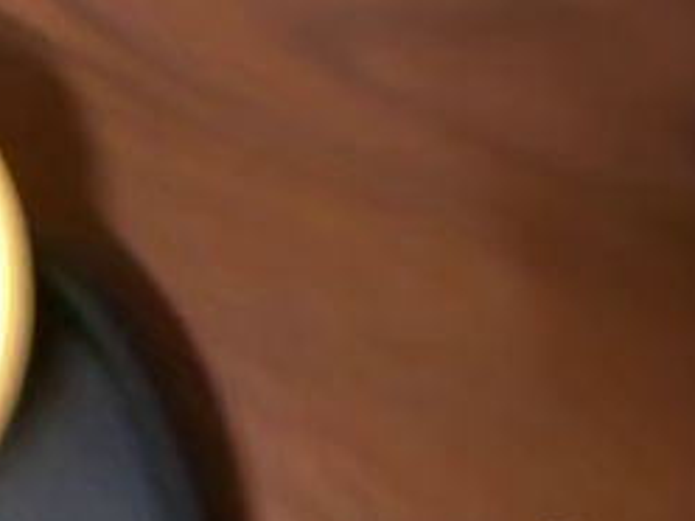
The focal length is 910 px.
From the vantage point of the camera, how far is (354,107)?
1.054 feet

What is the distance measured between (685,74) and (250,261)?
0.160 m

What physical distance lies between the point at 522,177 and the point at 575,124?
26 millimetres

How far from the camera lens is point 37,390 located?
28.8 cm

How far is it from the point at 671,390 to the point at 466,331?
6.5 centimetres

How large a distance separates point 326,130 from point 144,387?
10.9 cm

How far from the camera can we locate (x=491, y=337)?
0.999 feet

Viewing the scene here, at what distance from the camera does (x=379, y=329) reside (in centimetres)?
30.4

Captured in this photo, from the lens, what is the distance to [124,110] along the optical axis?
32.0 cm

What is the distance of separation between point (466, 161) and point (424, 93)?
2.8cm

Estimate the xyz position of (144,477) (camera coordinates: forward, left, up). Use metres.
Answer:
(0.283, 0.065, -0.069)

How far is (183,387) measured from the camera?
29.8cm

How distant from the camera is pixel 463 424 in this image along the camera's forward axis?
298 mm

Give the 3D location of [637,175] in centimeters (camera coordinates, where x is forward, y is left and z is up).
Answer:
(31.8, -9.4, 2.8)

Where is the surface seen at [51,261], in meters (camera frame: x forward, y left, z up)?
(0.302, 0.102, 0.000)

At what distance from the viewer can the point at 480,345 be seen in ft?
0.996

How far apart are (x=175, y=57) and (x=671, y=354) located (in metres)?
0.194

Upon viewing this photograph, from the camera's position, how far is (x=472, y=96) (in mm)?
323
